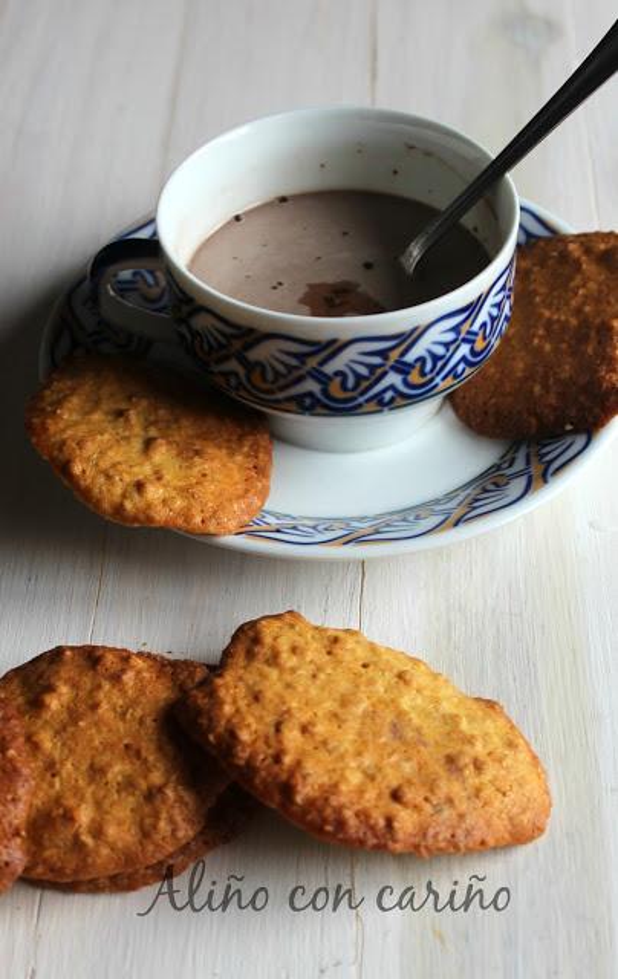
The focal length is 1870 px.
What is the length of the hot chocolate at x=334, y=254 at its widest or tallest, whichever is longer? about 3.2 inches
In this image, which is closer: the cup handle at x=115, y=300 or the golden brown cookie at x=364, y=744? the golden brown cookie
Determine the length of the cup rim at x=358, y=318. about 3.5 inches
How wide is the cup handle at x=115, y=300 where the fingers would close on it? about 1.1 inches
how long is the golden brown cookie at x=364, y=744 about 3.4 inches
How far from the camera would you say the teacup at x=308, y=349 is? about 18.4 inches
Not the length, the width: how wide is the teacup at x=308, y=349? about 3.5 inches
